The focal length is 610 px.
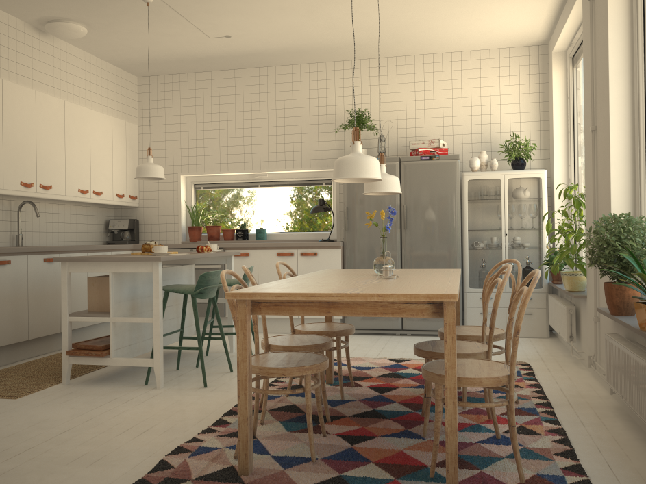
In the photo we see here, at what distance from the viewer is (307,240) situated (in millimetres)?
6674

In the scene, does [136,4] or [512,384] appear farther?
[136,4]

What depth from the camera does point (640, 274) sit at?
253 cm

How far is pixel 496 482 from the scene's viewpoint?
2.36 meters

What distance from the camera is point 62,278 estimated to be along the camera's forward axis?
4122 millimetres

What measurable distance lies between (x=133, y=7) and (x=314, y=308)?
3.72m

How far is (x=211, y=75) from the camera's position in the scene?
693 cm

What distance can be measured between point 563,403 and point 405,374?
1.11 metres

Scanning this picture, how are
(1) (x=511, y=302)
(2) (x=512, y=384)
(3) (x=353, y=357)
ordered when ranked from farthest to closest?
(3) (x=353, y=357) > (1) (x=511, y=302) > (2) (x=512, y=384)

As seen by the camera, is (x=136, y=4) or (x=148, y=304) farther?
(x=136, y=4)

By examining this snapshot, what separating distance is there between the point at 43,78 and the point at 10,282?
1.96m

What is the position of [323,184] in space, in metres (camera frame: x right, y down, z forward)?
(0.00, -0.65, 6.82)

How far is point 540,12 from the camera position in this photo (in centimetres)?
522

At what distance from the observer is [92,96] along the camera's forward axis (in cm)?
627

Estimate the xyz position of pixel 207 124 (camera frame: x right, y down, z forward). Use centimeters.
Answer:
(-131, -134, 694)

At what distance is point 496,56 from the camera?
6.21m

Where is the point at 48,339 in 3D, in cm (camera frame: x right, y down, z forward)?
(-239, 85, 532)

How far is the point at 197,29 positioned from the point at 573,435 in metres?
4.55

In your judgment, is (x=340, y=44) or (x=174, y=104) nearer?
(x=340, y=44)

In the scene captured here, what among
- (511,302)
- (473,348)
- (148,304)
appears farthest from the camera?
(148,304)

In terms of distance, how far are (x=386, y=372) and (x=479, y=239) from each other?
2.09m

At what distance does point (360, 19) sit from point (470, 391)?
3.36 meters

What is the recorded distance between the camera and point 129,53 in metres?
6.23
